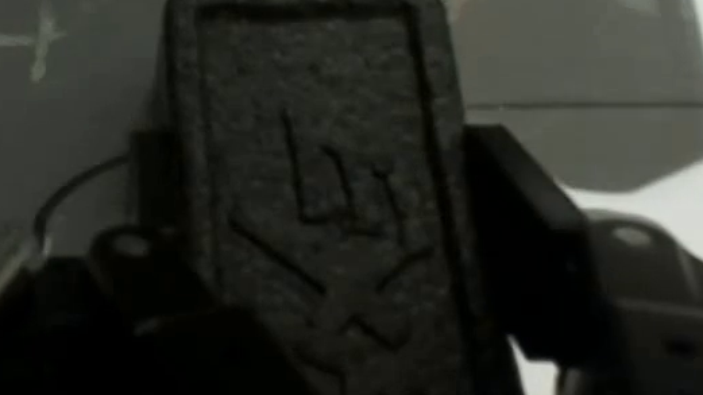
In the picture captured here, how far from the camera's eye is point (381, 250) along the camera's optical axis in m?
0.157

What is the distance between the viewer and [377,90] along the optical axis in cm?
17.0

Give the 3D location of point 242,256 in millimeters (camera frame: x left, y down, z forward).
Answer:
(17, 9, 153)

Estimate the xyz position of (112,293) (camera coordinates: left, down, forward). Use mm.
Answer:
(27, 11, 112)

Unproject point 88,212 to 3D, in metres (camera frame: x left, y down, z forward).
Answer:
(0.060, 0.004, 0.222)

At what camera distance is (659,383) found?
101 mm

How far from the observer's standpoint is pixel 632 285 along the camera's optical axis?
124 millimetres

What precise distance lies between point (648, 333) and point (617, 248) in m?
0.026

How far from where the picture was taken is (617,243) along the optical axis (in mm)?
135

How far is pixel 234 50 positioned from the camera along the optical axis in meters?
0.168

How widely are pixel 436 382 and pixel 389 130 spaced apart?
4.1 cm

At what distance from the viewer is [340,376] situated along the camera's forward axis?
0.491 feet

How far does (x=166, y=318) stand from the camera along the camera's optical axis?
4.01 inches

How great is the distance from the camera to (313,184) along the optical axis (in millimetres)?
159
